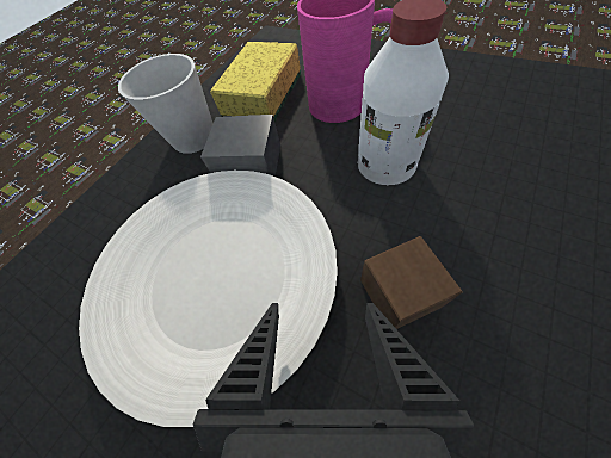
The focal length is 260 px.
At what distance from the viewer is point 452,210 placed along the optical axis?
0.230 meters

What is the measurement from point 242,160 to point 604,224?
0.303 m

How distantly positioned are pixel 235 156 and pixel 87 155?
2.099 meters

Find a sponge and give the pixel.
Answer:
(258,80)

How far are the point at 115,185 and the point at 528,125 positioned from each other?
1.467 feet

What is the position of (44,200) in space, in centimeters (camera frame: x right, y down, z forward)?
(-157.6, -16.9, 158.4)

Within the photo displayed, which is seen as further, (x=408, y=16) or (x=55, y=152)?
(x=55, y=152)

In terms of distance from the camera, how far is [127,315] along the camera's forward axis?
8.11 inches

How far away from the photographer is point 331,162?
27.5 cm

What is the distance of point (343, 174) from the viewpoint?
265 mm

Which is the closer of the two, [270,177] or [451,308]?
[451,308]

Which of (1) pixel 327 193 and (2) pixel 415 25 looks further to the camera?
(1) pixel 327 193

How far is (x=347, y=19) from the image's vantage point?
0.218 metres

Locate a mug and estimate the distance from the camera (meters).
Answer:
[337, 54], 0.240 meters

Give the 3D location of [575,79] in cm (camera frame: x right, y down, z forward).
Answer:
(30.3, -16.8, 29.4)

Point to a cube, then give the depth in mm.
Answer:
[408, 282], 162 mm

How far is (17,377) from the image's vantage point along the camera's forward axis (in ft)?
0.665

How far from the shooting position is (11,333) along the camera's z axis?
222 mm

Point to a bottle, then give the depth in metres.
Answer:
(402, 93), 0.174 metres

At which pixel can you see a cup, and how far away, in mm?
(172, 106), 250 mm

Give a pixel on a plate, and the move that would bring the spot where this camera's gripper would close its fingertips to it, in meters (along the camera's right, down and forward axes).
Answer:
(204, 291), offset (-0.093, 0.002, 0.055)

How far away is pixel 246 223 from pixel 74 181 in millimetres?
1987

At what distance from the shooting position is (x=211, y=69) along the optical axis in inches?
83.10
